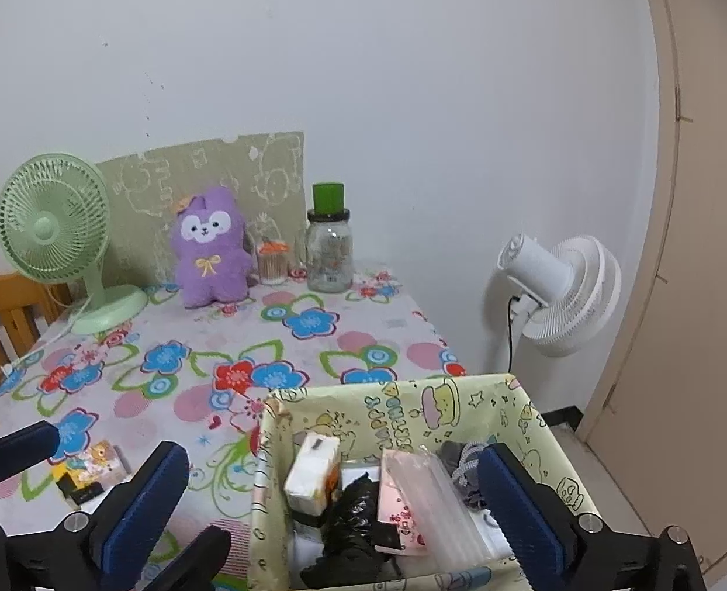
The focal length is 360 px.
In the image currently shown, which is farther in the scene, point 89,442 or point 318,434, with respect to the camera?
point 89,442

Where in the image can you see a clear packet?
(429, 505)

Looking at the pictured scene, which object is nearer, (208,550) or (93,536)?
(93,536)

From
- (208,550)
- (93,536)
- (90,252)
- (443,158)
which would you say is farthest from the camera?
(443,158)

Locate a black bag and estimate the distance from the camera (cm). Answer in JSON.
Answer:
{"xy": [350, 529], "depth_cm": 20.3}

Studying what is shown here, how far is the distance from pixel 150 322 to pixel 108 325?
8.5cm

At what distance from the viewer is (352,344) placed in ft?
1.594

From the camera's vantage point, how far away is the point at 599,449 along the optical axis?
1.092m

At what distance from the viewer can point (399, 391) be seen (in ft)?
0.845

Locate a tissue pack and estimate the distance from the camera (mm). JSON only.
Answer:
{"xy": [312, 473], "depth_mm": 203}

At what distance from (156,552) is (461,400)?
10.94 inches

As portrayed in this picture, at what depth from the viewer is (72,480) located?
21.5 centimetres

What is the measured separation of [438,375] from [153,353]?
15.54 inches

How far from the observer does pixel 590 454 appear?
1.131 metres

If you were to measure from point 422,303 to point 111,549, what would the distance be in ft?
2.728

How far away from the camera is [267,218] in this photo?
0.694m

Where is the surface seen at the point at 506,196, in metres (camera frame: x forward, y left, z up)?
(0.787, -0.340, 0.242)

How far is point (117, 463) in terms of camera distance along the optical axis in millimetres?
246

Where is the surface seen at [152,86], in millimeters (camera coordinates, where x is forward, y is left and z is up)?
(518, 384, 419)

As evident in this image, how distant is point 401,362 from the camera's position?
0.448m
